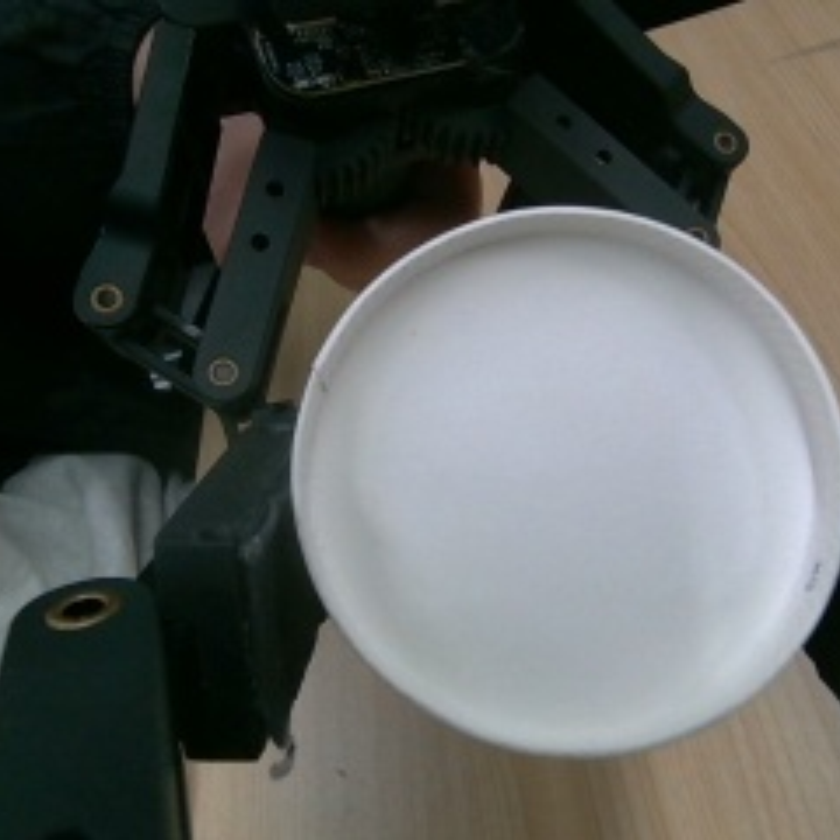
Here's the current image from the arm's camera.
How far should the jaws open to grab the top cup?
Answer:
5.4 cm.
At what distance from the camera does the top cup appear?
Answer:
7.8 cm.
